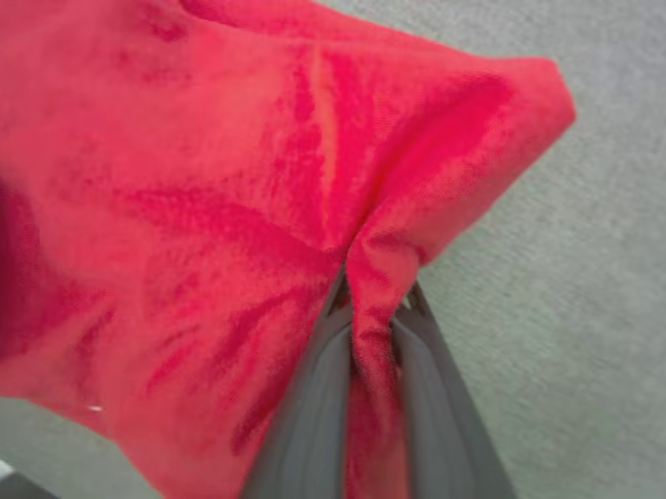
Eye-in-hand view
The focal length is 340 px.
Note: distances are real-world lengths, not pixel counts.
Distance (the point at 644,267, the point at 544,312) - 1.9 inches
the point at 664,222 camera depth - 4.8 inches
the point at 576,243 range from camera - 4.8 inches
